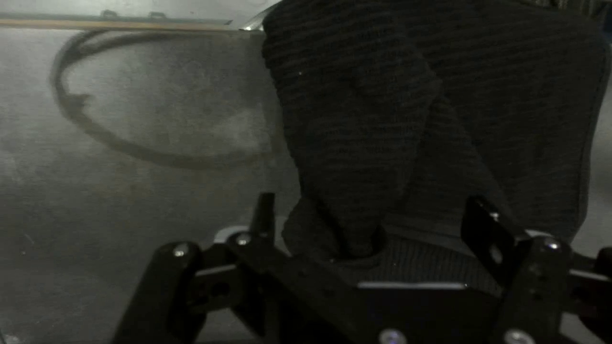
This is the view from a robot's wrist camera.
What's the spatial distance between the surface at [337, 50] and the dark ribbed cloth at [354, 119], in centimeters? 4.1
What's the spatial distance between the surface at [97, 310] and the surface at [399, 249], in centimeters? 25.8
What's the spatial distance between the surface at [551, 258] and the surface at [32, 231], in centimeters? 31.6
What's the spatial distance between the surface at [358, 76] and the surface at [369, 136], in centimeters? 3.6
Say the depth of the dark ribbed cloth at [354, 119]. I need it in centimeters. 20.9
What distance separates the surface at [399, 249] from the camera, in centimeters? 29.3
